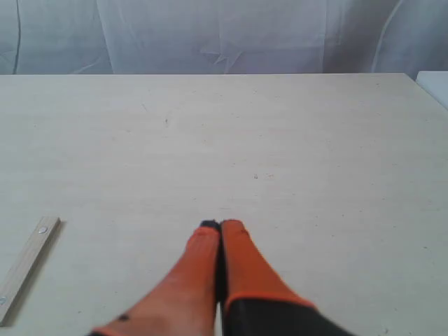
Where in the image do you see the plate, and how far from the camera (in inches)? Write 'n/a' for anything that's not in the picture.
n/a
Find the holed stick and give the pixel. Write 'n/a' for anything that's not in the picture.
(27, 267)
